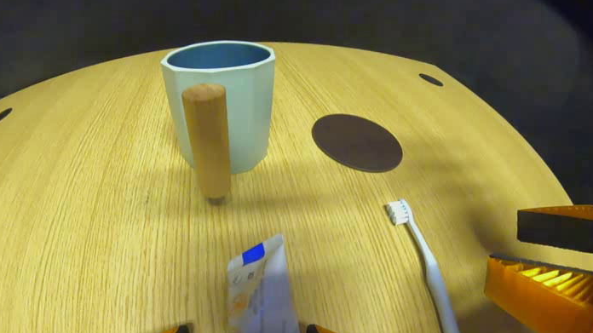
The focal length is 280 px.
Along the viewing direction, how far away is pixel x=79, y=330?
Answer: I'd estimate 0.112 metres.
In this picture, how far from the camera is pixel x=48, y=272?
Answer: 0.138 metres or so.
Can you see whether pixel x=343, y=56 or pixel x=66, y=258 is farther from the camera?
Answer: Pixel x=343, y=56, by depth.
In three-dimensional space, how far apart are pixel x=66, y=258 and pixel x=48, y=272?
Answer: I get 0.024 metres.
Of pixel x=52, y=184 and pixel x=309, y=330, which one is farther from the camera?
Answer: Looks like pixel x=52, y=184.
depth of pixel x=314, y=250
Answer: That's 0.188 metres.
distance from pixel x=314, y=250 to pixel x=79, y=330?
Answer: About 0.191 metres, straight-line.
